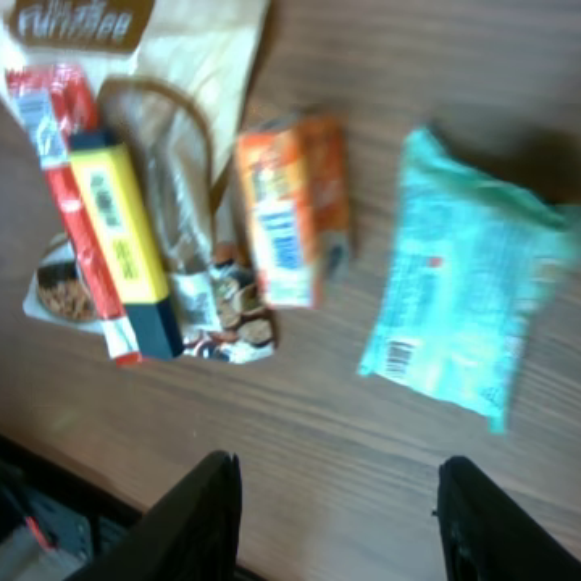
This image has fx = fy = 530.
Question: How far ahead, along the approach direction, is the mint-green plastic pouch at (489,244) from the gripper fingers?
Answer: about 120mm

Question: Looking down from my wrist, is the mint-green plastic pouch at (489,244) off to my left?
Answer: no

